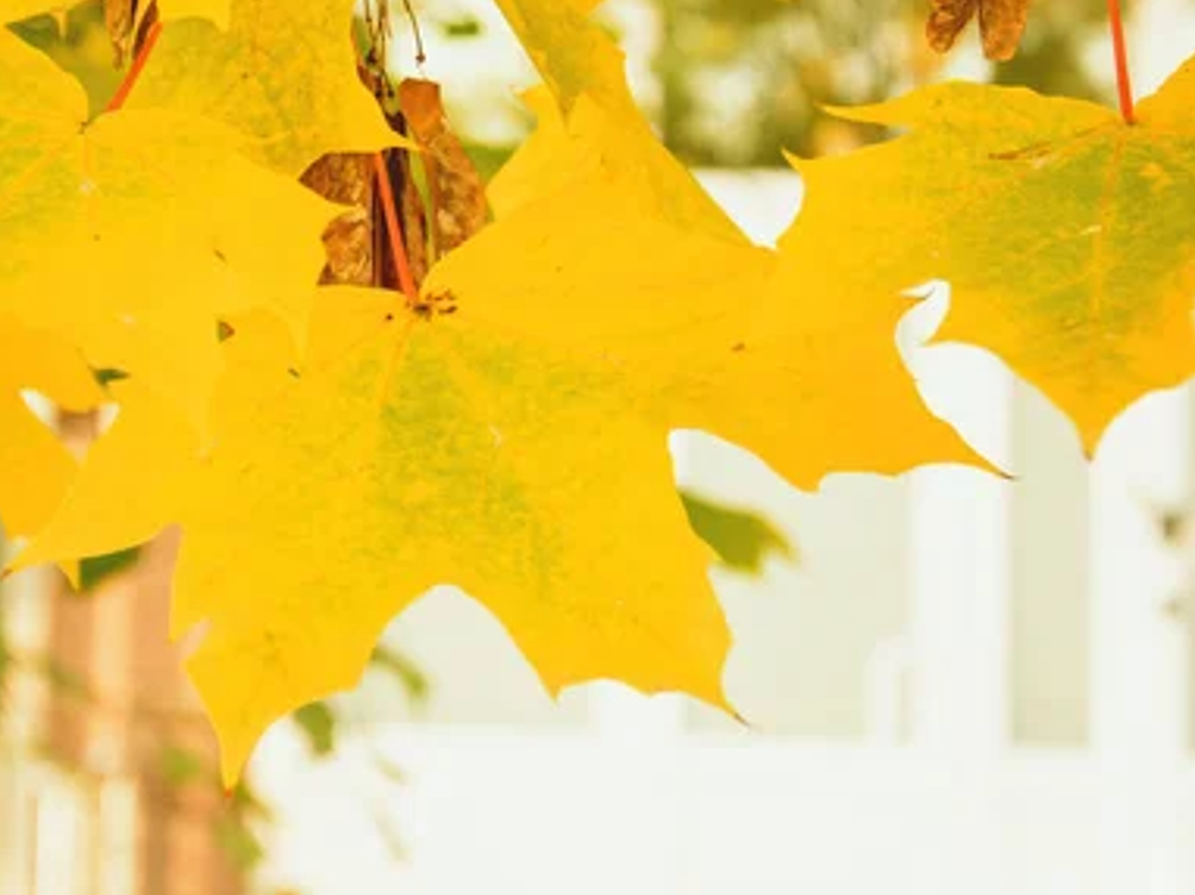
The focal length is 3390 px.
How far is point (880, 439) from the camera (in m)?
0.62
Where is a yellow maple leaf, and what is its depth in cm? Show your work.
Pixel: (480, 461)
Edge pixels: (29, 555), (893, 358)
Apparent size = sqrt((893 - 29)**2 + (555 - 358)**2) = 886 px
Physical size ~ 15.5 cm
Depth = focal length * physical size / apparent size = 3390 * 15.5 / 886 = 59.3 cm
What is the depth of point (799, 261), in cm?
57.3
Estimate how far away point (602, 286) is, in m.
0.59
